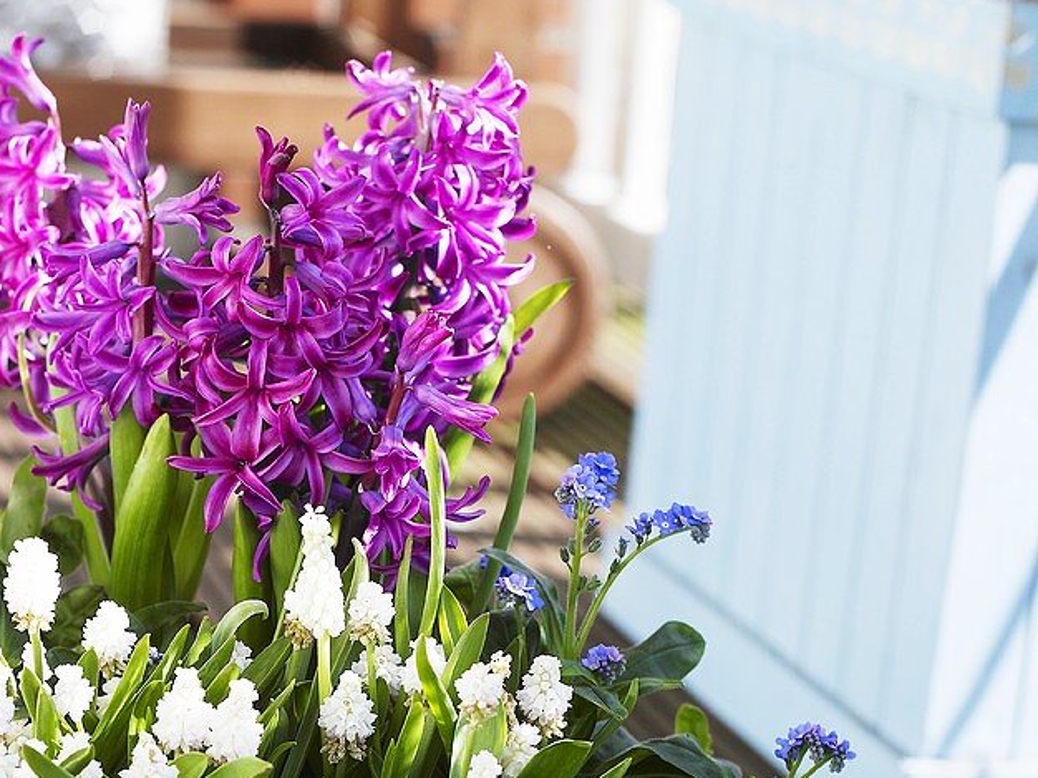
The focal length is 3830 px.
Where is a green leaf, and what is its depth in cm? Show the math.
Pixel: (145, 521)
Opposite edges: (131, 609), (160, 417)
Size in pixels = √((160 − 131)² + (609 − 417)²) = 194 px
Physical size ≈ 7.6 cm
Distance from the camera = focal length × physical size ÷ size in pixels = 3830 × 7.6 ÷ 194 = 150.0 cm
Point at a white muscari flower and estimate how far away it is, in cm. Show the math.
Pixel: (314, 586)
Opposite edges: (309, 642), (320, 511)
Size in pixels = √((320 − 309)² + (642 − 511)²) = 131 px
Physical size ≈ 4.7 cm
Distance from the camera = focal length × physical size ÷ size in pixels = 3830 × 4.7 ÷ 131 = 137.4 cm
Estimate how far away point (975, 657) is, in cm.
231.0
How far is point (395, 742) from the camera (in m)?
1.399
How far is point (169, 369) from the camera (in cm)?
143.9
